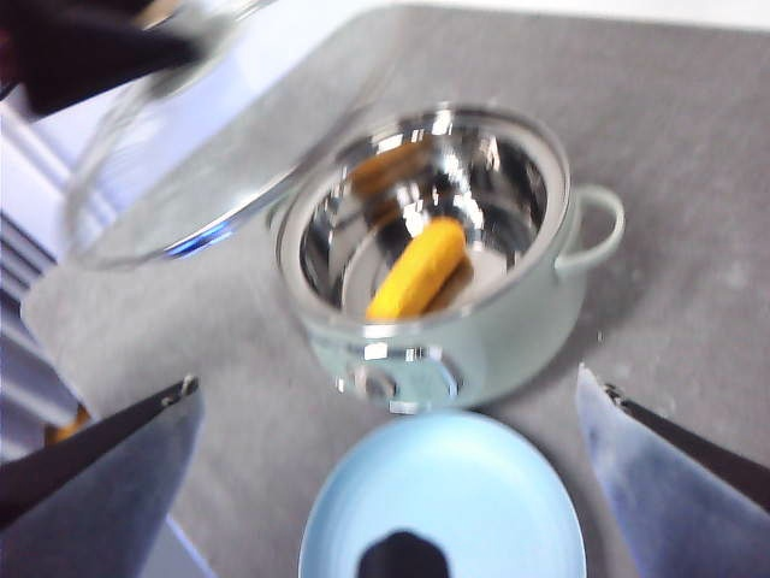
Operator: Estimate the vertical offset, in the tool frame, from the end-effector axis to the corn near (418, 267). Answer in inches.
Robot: down: 3.0 inches
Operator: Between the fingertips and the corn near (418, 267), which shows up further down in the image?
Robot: the fingertips
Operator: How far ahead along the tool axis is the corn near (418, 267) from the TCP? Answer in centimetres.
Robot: ~31.2 centimetres
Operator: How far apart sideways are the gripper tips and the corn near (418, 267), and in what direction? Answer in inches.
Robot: right: 0.8 inches
